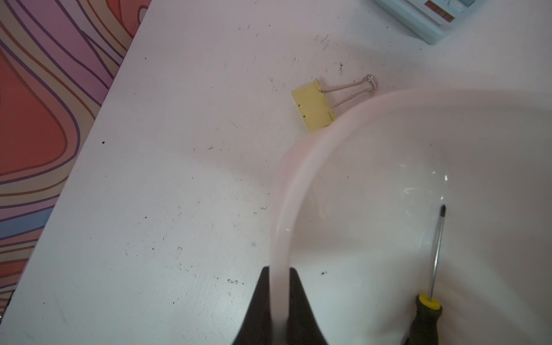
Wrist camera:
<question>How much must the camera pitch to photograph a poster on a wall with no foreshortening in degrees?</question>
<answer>78 deg</answer>
